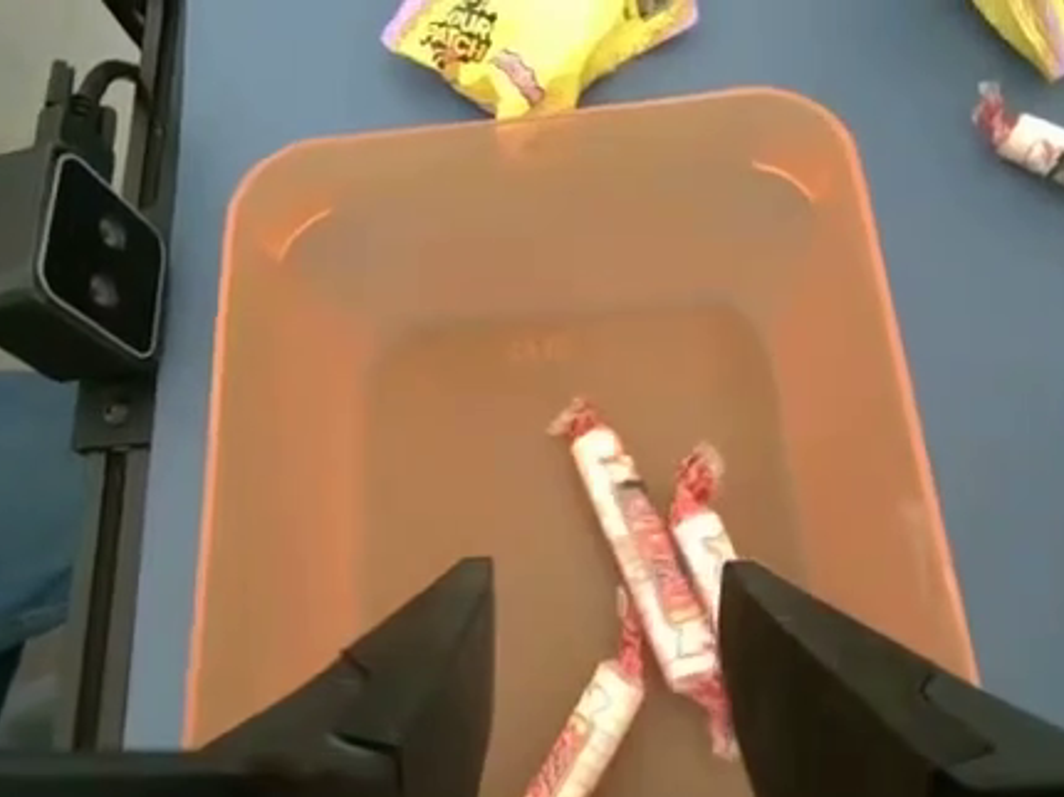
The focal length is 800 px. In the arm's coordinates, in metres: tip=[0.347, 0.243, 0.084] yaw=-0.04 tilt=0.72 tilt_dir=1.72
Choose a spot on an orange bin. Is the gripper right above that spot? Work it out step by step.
Orange bin: at (619, 256)
Going straight down, the gripper lands at: (647, 646)
Gap right in the image ≈ -0.003 m
Gap up in the image ≈ 0.096 m
Image right, in the arm's axes = (cos(yaw), sin(yaw)) = (cos(-0.04), sin(-0.04)) = (0.999, -0.040)
Image up, in the arm's axes = (-sin(yaw), cos(yaw)) = (0.040, 0.999)
Move = gap right × image right + gap up × image up = -0.003 × (0.999, -0.040) + 0.096 × (0.040, 0.999) = (0.001, 0.096) m
Target = tip + move = (0.347, 0.243) + (0.001, 0.096) = (0.348, 0.339) m
Length of the move = √(0.001² + 0.096²) = 0.096 m
Lined up (within 0.02 m)? 0.096 ≥ 0.02, so no
